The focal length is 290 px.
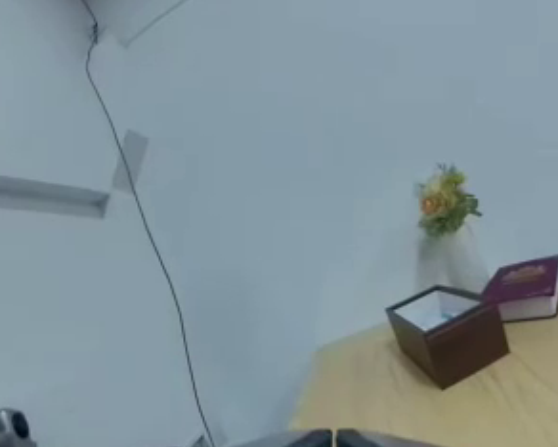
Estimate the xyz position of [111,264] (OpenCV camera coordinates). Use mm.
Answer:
(-545, 114, 893)

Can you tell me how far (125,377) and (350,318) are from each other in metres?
0.707

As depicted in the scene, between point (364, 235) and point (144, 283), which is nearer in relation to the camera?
point (364, 235)

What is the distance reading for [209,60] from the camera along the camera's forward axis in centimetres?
97.0

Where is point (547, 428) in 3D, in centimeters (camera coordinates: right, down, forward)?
(26.0, 19.0, 15.9)

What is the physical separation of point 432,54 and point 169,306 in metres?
1.125

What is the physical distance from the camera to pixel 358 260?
2.474 ft

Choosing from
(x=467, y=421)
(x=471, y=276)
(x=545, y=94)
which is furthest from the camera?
(x=545, y=94)

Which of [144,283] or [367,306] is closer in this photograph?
[367,306]

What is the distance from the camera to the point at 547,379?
220mm

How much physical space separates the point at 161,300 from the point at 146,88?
2.511 feet

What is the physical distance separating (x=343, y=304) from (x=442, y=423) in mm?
498

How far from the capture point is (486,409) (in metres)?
0.237

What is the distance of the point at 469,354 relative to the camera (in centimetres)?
31.7

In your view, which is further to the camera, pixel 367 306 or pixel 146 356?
pixel 146 356

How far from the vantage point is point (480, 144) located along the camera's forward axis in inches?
26.85

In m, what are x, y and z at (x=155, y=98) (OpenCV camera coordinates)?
(-0.443, -0.455, 1.021)

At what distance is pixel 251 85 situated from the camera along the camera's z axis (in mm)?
908

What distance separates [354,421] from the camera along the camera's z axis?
35.1 cm

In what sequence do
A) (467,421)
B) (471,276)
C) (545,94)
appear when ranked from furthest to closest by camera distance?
(545,94)
(471,276)
(467,421)

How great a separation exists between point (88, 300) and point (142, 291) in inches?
7.22

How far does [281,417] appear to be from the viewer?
2.540 ft

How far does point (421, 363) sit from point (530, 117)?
77.6cm
